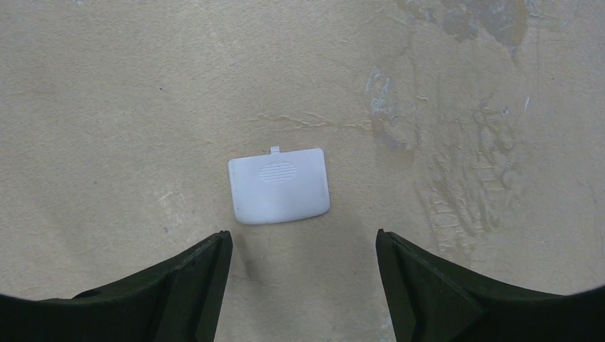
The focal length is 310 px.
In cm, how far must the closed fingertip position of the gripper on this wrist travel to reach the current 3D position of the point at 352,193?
3.6

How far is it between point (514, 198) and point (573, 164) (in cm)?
4.1

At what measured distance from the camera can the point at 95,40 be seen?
0.481ft

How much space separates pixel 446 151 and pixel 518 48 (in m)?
0.067

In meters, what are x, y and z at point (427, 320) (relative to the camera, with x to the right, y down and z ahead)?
(0.033, 0.040, 0.085)

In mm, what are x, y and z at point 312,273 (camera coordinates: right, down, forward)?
(3, 55, 172)

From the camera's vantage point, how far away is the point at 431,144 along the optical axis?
0.168m

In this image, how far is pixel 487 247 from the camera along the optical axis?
0.590 feet

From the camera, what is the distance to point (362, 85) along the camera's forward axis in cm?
16.1

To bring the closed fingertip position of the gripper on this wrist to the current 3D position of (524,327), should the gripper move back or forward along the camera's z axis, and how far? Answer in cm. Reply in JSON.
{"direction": "back", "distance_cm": 9.9}

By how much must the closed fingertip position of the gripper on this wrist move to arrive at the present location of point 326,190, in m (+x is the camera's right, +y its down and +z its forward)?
(0.011, -0.018, 0.013)

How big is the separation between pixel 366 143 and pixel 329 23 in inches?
2.51

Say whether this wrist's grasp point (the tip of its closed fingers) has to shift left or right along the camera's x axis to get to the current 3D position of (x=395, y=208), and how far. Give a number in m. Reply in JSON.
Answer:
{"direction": "right", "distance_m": 0.050}

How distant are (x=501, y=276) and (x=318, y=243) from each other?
113 mm

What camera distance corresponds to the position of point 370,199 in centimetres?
16.9

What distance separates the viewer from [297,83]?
0.517 ft

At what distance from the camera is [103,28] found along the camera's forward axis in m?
0.146

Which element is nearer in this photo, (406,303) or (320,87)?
(406,303)

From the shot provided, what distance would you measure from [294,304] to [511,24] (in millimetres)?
193

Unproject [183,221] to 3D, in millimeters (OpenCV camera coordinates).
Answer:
(-65, 24, 162)

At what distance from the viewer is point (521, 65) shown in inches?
6.57

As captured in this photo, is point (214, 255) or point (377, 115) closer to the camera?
point (214, 255)

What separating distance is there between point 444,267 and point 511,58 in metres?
0.137

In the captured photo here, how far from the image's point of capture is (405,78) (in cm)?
16.2
